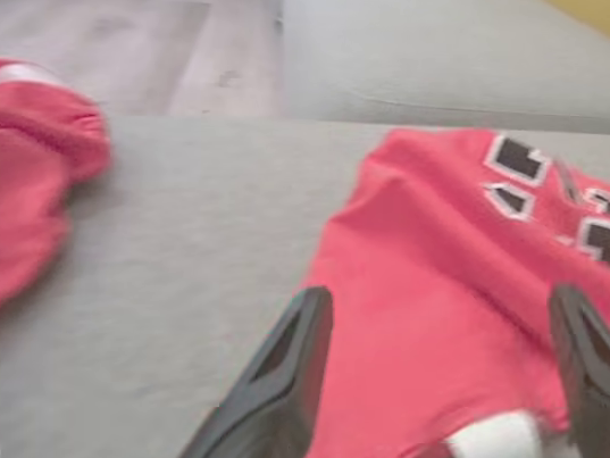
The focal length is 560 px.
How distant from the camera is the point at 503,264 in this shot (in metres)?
0.212

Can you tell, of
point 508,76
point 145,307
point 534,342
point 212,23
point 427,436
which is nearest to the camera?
point 427,436

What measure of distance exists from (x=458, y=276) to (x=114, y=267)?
14.3 cm

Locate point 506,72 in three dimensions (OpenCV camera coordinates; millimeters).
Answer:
(239, -190, 643)

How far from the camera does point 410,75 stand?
2.060ft

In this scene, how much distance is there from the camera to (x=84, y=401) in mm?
198

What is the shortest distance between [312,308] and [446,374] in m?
0.093

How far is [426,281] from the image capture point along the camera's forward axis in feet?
0.726

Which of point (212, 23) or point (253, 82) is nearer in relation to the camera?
point (253, 82)

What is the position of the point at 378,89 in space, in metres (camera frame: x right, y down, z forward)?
(0.081, -0.152, 0.613)

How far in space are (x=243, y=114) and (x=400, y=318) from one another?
4.147 ft

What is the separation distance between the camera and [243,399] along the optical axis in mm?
81

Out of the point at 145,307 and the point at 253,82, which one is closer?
the point at 145,307

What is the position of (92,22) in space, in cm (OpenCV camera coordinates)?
(-64.2, -64.1, 194.4)

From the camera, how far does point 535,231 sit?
0.218 meters

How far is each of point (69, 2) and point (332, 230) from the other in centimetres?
217.6

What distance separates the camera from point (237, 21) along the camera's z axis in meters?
2.125

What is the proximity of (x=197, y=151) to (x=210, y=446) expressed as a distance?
29.2 centimetres

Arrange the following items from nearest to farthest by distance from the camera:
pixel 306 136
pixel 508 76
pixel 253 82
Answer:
pixel 306 136
pixel 508 76
pixel 253 82

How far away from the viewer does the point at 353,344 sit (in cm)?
19.5

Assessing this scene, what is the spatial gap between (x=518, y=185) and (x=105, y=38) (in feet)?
5.854

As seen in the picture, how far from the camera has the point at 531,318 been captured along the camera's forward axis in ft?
0.667

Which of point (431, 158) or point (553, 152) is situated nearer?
point (431, 158)
